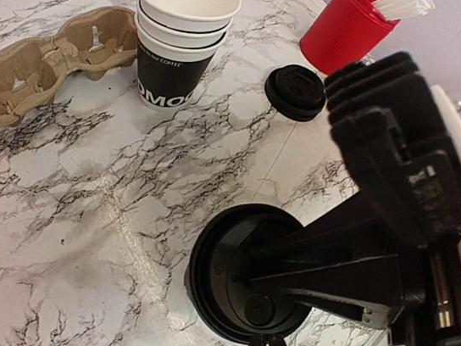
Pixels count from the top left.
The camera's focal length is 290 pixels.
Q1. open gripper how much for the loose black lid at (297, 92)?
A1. 0.085 metres.

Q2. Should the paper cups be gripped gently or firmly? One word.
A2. Gently

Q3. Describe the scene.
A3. A white surface with dark marble-like veins holds coffee supplies, including a stack of paper cups, a molded cardboard tray and black lids. A red container with white items in it stands near the top right. A black gripper reaches in from the right, with its tip over one of the lids.

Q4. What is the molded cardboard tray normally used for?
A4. Carrying several drinks.

